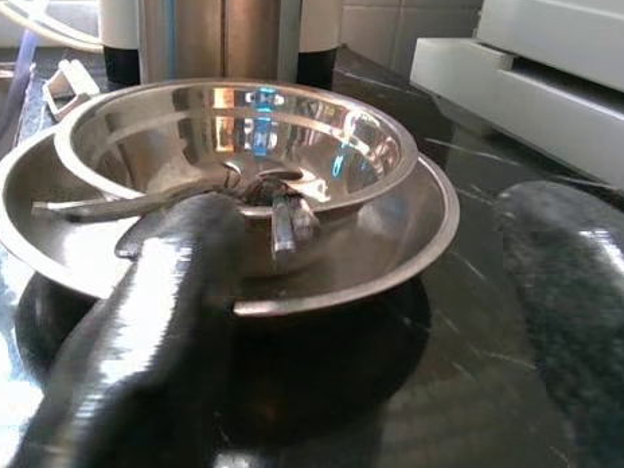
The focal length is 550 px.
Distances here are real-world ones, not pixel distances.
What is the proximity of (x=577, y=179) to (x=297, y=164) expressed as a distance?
21.5 cm

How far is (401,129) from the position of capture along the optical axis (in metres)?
0.224

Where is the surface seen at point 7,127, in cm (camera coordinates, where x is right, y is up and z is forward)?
(-27.4, 9.6, 45.5)

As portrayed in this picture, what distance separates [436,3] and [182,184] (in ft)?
1.654

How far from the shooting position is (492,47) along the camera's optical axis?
0.468 meters

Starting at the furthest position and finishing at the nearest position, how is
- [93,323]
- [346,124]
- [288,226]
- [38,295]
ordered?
1. [346,124]
2. [38,295]
3. [288,226]
4. [93,323]

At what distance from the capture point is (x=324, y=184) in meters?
0.240

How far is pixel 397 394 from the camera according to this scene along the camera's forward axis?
0.185 m

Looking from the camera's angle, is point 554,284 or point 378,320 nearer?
point 554,284

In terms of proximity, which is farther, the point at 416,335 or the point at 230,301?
the point at 416,335

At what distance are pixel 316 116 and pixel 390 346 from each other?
0.363 ft

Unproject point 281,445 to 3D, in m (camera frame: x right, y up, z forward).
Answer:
(-0.009, -0.063, 0.162)

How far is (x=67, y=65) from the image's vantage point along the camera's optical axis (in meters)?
0.369

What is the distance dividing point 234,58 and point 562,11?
25.8 cm

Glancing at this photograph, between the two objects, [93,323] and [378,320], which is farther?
[378,320]

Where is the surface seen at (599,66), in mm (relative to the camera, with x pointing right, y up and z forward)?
(205, 120, 378)

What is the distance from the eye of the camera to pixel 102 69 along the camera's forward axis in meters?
0.416

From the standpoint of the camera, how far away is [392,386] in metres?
0.188

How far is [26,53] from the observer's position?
433 mm

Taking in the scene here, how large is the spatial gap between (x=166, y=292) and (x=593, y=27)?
1.356ft

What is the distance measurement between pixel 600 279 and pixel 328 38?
41.1 cm

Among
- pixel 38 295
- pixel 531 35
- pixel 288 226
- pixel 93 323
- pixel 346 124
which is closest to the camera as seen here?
pixel 93 323

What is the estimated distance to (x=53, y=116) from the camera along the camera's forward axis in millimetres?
342
